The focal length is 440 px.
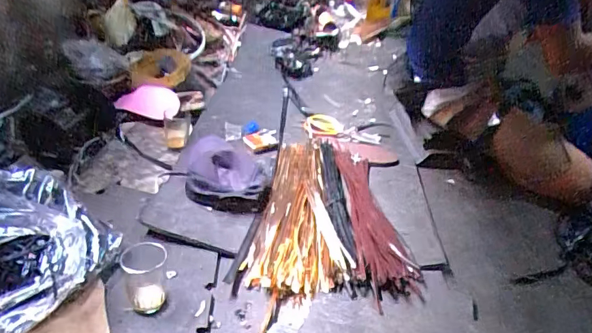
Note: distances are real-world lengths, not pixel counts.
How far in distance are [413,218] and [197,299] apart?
484 millimetres

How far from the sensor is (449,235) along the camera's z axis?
0.887 metres

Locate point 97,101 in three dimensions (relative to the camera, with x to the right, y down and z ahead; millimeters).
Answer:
(-542, -176, 1225)

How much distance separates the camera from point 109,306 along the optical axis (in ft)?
2.307

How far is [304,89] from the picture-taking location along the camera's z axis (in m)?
1.629

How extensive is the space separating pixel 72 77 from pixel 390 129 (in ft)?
2.988

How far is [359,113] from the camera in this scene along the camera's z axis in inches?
54.95

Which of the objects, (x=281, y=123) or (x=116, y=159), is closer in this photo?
(x=116, y=159)

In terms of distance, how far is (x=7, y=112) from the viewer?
1121 mm

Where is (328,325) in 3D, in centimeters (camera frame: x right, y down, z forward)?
(5.2, 25.2, 69.1)

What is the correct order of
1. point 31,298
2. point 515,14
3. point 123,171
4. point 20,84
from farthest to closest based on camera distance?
point 20,84, point 123,171, point 515,14, point 31,298

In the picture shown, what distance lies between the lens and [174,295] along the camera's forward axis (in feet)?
2.392

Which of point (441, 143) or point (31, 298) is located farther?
point (441, 143)

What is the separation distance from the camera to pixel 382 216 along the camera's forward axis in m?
0.967

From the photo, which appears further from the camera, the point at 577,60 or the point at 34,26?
the point at 34,26

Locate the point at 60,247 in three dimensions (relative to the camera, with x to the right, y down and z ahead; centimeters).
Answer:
(-36.9, 12.8, 70.3)

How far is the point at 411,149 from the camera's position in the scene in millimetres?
1175

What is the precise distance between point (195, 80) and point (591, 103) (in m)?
1.123

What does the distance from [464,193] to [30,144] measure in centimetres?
104.9

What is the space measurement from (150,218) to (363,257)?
417mm

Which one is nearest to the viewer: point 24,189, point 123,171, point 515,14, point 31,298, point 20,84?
point 31,298

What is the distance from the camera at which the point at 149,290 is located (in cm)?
68.7

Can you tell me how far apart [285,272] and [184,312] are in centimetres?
18.0
